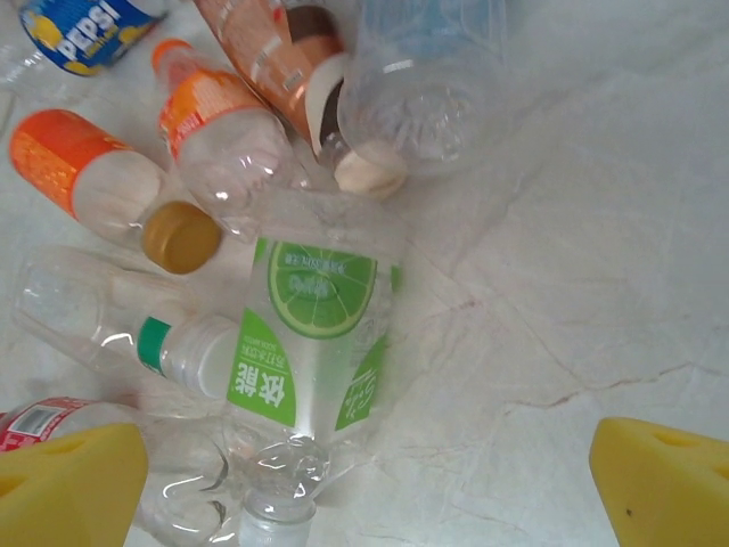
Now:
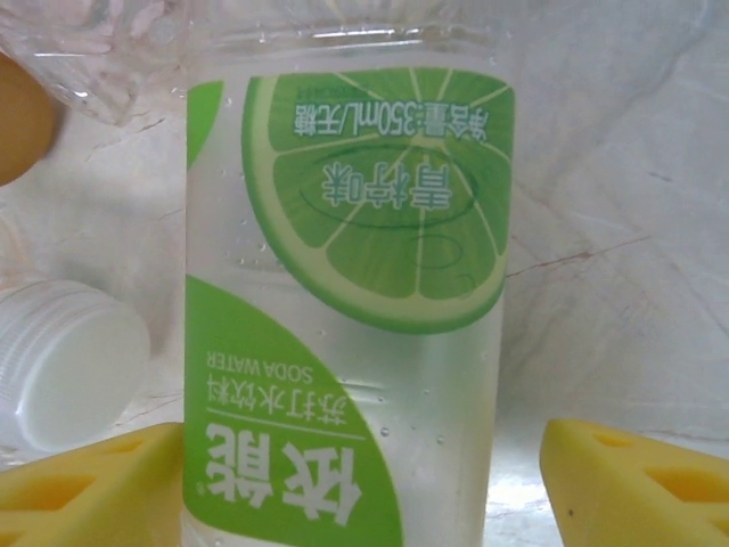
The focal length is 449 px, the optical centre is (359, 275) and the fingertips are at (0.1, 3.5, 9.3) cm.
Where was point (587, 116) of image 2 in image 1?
[469, 235]
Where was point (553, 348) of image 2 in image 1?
[458, 354]
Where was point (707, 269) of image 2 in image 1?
[531, 310]
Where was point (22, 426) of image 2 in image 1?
[199, 381]
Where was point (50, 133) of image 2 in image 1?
[216, 246]
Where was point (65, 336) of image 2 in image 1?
[218, 340]
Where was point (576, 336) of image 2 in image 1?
[470, 348]
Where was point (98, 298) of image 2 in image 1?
[230, 323]
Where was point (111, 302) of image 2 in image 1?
[234, 325]
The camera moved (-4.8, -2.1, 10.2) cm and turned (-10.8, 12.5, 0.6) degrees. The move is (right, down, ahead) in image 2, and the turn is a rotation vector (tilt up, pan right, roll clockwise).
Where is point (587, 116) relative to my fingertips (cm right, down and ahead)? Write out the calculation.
In image 1: (469, 235)
Lens distortion: small
With the camera's turn undone = (469, 235) rotated by (10.8, -12.5, -0.6) degrees = (370, 149)
Parallax in x = 370 - 587 = -217 px
Pixels from centre = 370 - 359 = 11 px
Depth = (focal length * move right - pixels from centre * move ahead) / parallax = (449 * (-4.8) - 11 * 10.2) / (-217) = (-2155.2 - 112.2) / (-217) = -2267.4 / (-217) = 10.4 cm
Right of the camera = (x - centre x) * depth / focal length = (587 - 359) * 10.4 / 449 = 5.3 cm
Down from the camera = (y - centre y) * depth / focal length = (116 - 275) * 10.4 / 449 = -3.7 cm
From the fingertips = (right, down, depth) - fingertips = (5.3, -3.7, 10.4) - (0.1, 3.5, 9.3) = (5.2, -7.2, 1.1) cm
Between the fingers? no
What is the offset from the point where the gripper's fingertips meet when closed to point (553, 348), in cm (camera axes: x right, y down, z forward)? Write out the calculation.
In image 1: (458, 354)
Lens distortion: small
With the camera's turn undone = (458, 354) rotated by (10.8, -12.5, -0.6) degrees = (358, 267)
Parallax in x = 358 - 553 = -195 px
Pixels from centre = 358 - 359 = -1 px
Depth = (focal length * move right - pixels from centre * move ahead) / parallax = (449 * (-4.8) - (-1) * 10.2) / (-195) = (-2155.2 - (-10.2)) / (-195) = -2145 / (-195) = 11.0 cm
Right of the camera = (x - centre x) * depth / focal length = (553 - 359) * 11.0 / 449 = 4.8 cm
Down from the camera = (y - centre y) * depth / focal length = (348 - 275) * 11.0 / 449 = 1.8 cm
From the fingertips = (right, down, depth) - fingertips = (4.8, 1.8, 11.0) - (0.1, 3.5, 9.3) = (4.7, -1.7, 1.7) cm
Between the fingers? no
